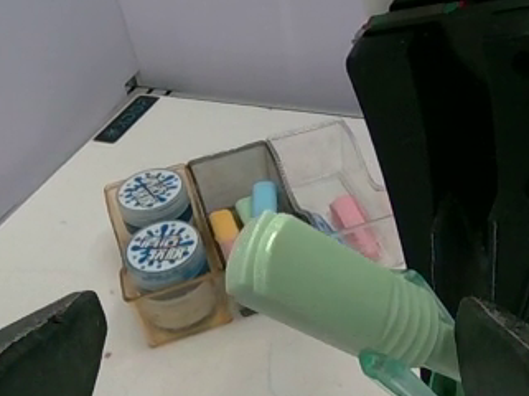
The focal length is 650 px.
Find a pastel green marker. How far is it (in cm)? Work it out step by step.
Pixel: (290, 273)
Endpoints: (330, 344), (369, 262)
Size in the image = √((369 - 330)² + (344 - 262)²) = 91 px
Actual size ≈ 2.0 cm
Depth = focal length × actual size / size in the image = 650 × 2.0 / 91 = 14.3 cm
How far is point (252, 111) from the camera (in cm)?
80.6
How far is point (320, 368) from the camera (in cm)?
50.9
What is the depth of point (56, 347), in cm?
12.5
